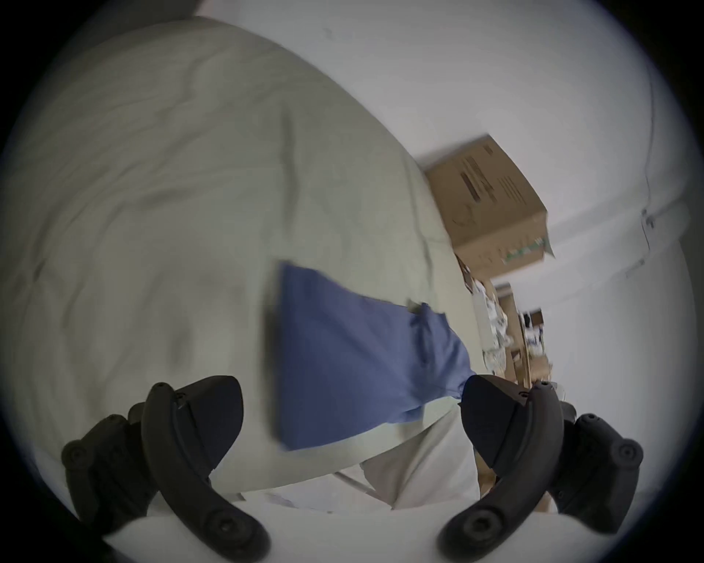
Prompt: Estimate how far from the lens point (307, 336) is.
1) 10.4 centimeters
2) 33.7 centimeters
3) 18.7 centimeters
4) 5.8 centimeters
Response: 3) 18.7 centimeters

Prompt: How far back from the lens is point (288, 460)?
1) 13.2 centimeters
2) 27.9 centimeters
Response: 1) 13.2 centimeters

Prompt: How far apart, point to point, are point (307, 336) and point (186, 349)?
1) 10.7 centimeters
2) 5.5 centimeters
Response: 1) 10.7 centimeters

Prompt: Estimate how far from the lens point (282, 308) is.
1) 123.9 centimeters
2) 65.8 centimeters
3) 18.6 centimeters
4) 34.9 centimeters
Response: 3) 18.6 centimeters

Prompt: I need the depth offset of point (462, 305) relative to point (186, 349), please.
1) 58.4 centimeters
2) 144.8 centimeters
3) 37.1 centimeters
4) 92.0 centimeters
Response: 1) 58.4 centimeters

Prompt: what is distance of point (172, 292) to the camera
1) 11.7 centimeters
2) 7.8 centimeters
Response: 1) 11.7 centimeters

Prompt: Find the depth of point (213, 407).
1) 31.4 centimeters
2) 9.7 centimeters
3) 17.5 centimeters
4) 5.4 centimeters
Response: 4) 5.4 centimeters

